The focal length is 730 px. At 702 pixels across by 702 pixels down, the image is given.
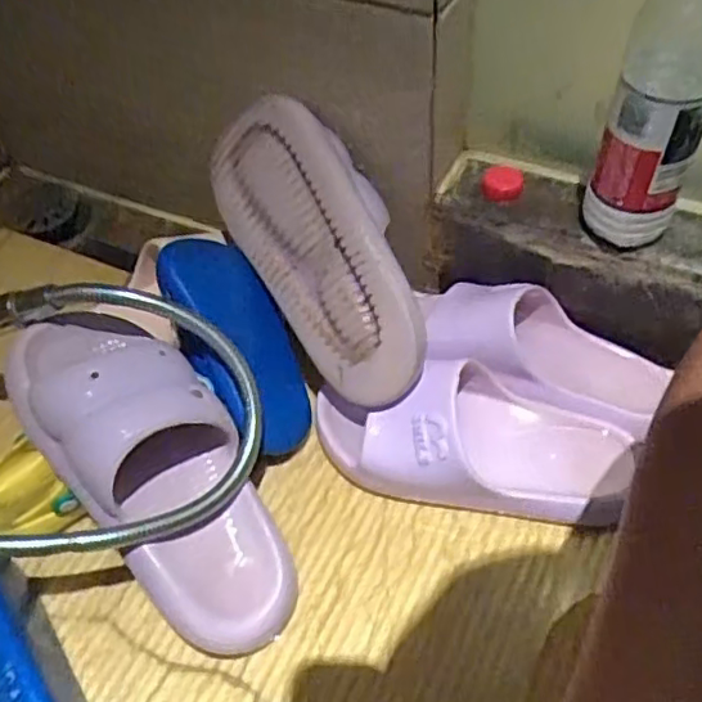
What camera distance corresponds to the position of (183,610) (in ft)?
1.526

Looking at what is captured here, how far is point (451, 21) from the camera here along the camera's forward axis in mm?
493

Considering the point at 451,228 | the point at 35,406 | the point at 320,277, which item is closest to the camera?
the point at 35,406

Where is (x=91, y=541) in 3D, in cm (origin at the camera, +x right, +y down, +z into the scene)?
(-15.8, 11.6, 44.7)

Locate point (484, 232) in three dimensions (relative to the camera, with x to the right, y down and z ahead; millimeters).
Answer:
(106, -95, 584)

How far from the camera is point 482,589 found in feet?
1.640

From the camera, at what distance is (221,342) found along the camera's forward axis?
52.0 centimetres

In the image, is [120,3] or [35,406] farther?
[120,3]

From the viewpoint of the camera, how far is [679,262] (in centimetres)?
53.4

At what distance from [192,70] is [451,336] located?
350mm

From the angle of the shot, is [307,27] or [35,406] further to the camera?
[307,27]

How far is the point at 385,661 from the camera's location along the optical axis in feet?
1.567

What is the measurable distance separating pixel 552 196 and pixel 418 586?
0.316 m

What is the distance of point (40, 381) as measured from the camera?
0.489 meters

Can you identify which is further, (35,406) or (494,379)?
(494,379)

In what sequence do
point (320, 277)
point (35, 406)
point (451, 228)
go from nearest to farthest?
1. point (35, 406)
2. point (320, 277)
3. point (451, 228)

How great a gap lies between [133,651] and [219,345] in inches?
8.42

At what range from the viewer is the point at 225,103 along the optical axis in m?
0.725

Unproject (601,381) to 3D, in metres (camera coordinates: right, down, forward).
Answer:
(0.197, 0.024, 0.577)

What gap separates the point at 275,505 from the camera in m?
0.552

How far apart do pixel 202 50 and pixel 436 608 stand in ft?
1.634

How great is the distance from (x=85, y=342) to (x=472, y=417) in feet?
0.953

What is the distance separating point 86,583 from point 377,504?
8.48 inches
